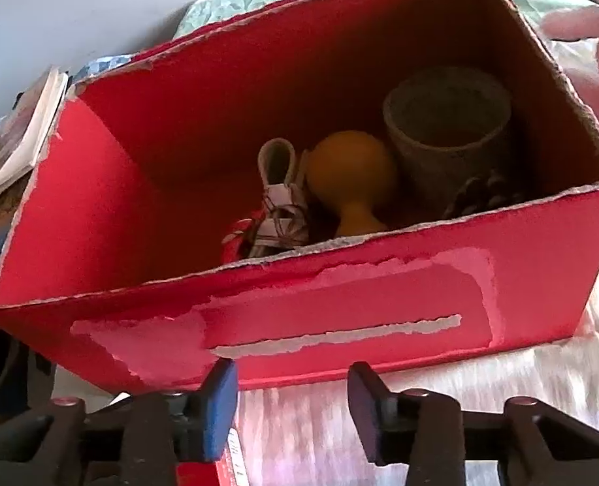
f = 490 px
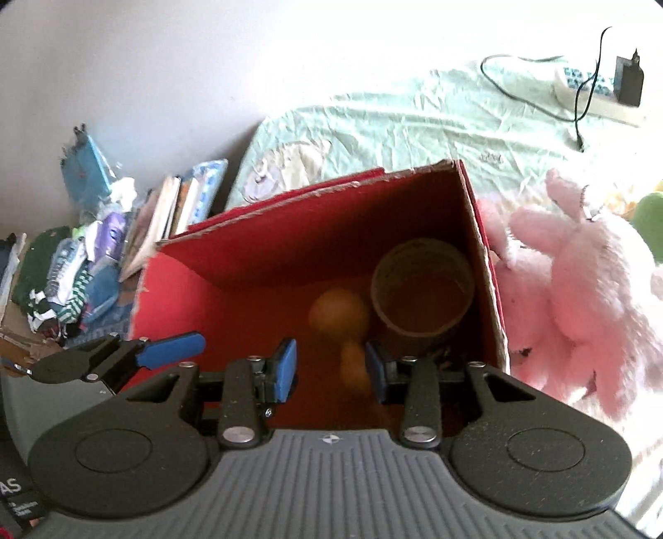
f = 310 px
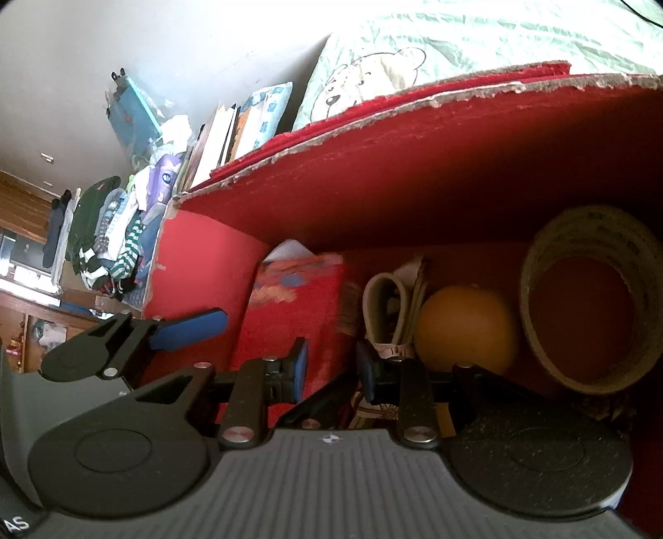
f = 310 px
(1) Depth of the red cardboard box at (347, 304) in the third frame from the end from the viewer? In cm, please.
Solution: 19.0 cm.
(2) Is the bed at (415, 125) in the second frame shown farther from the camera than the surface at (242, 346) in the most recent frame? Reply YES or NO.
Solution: YES.
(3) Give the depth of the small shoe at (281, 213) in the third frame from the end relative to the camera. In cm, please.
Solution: 28.7 cm.
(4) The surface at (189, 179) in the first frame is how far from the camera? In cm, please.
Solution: 39.4 cm.
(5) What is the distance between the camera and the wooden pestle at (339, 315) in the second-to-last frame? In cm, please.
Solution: 24.3 cm.
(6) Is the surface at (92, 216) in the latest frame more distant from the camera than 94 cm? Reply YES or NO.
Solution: NO.
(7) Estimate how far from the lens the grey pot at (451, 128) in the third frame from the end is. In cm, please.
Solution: 32.4 cm.
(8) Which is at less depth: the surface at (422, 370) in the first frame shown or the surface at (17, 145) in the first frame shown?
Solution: The surface at (422, 370) in the first frame shown.
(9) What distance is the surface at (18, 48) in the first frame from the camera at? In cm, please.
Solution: 68.9 cm.
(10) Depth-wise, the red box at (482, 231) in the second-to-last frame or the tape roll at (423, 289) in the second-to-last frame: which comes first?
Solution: The red box.
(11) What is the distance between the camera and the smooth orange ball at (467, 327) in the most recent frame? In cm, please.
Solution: 12.8 cm.
